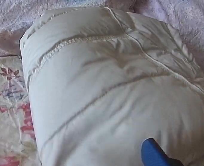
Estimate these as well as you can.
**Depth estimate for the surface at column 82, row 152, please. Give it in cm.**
13.8 centimeters

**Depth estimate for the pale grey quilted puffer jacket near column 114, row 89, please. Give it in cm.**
16.3 centimeters

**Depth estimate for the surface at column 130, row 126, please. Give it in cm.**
13.9 centimeters

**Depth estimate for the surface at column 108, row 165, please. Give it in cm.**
12.7 centimeters

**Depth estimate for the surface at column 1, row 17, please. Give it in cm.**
34.4 centimeters

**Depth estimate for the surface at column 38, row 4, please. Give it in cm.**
36.0 centimeters

